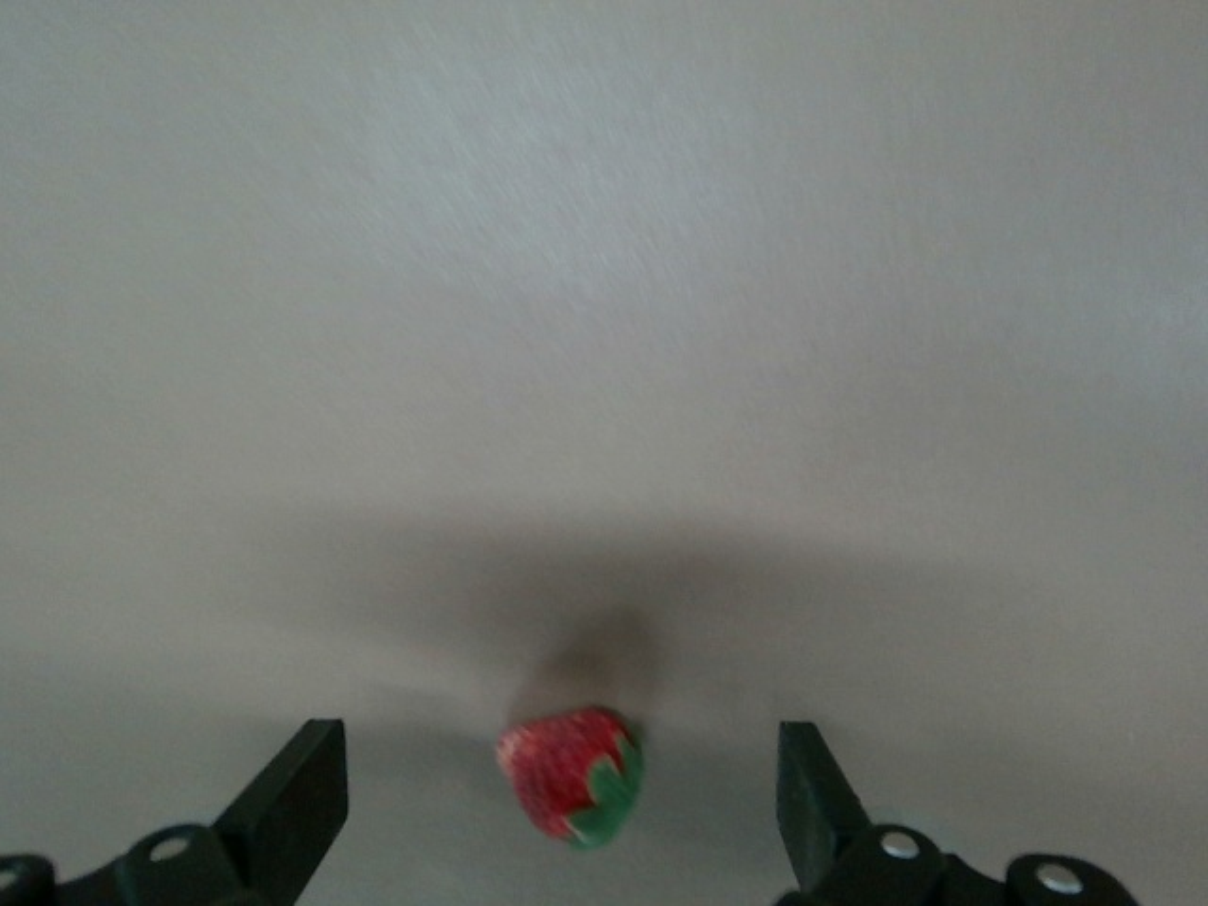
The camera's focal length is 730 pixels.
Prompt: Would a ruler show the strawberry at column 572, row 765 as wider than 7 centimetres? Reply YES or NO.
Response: NO.

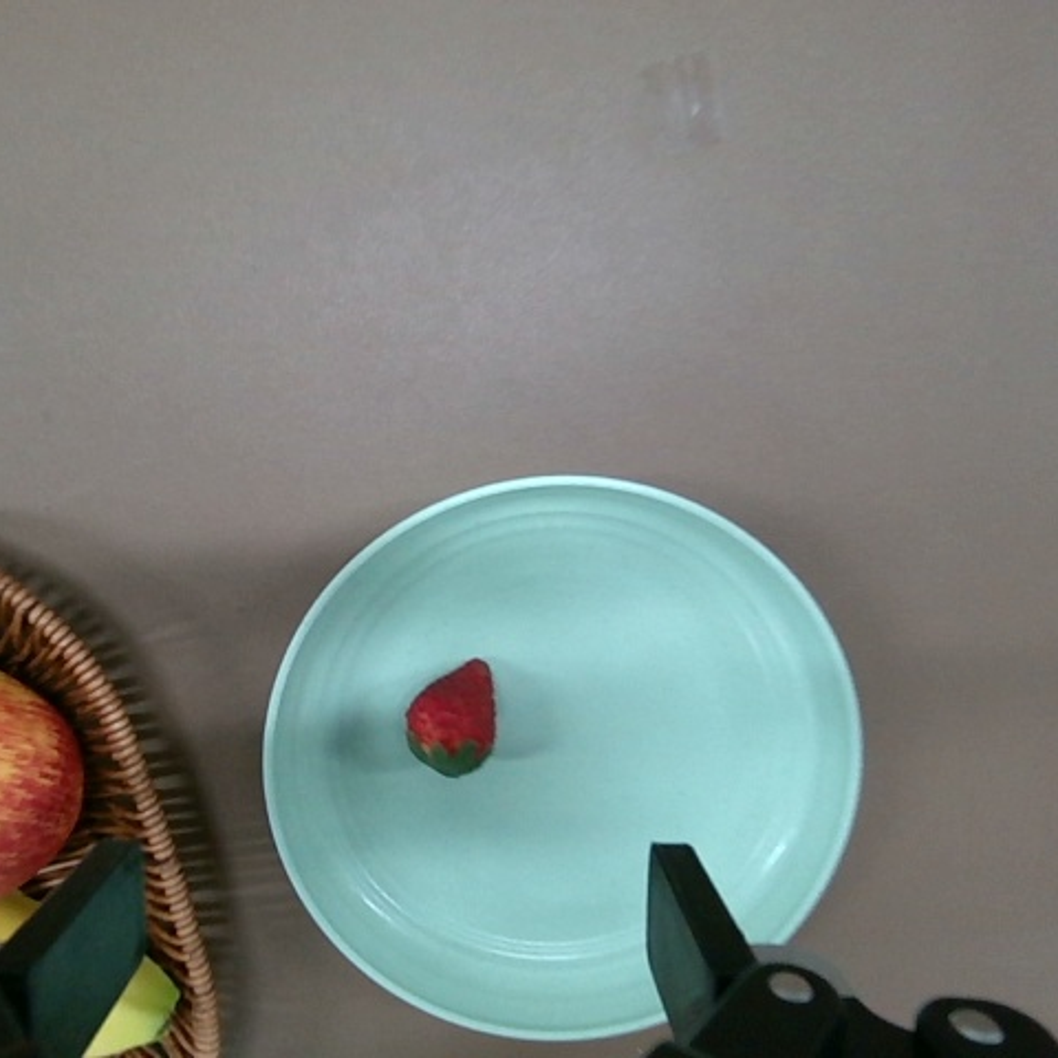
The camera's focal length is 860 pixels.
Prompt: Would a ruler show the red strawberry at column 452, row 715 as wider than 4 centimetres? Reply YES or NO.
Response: NO.

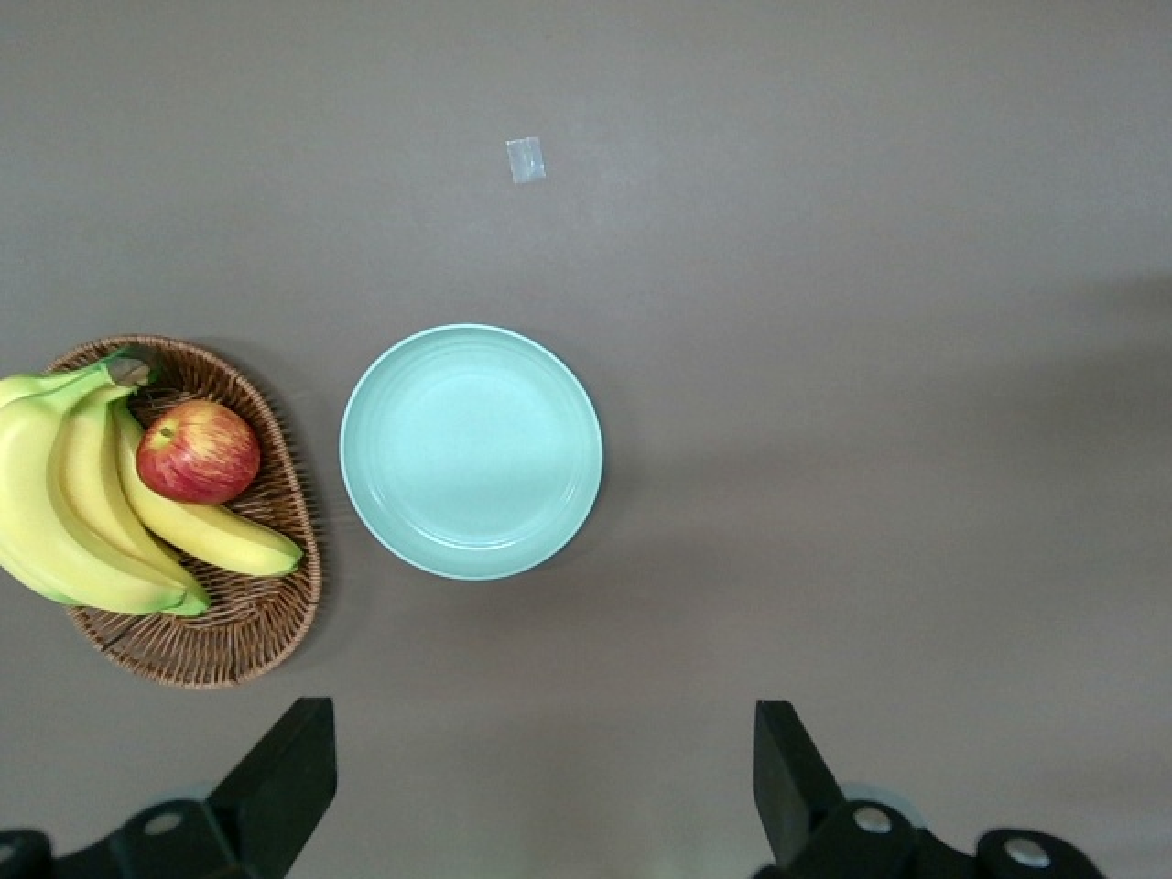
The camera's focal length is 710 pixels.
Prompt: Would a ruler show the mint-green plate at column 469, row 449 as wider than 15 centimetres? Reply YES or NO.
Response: YES.

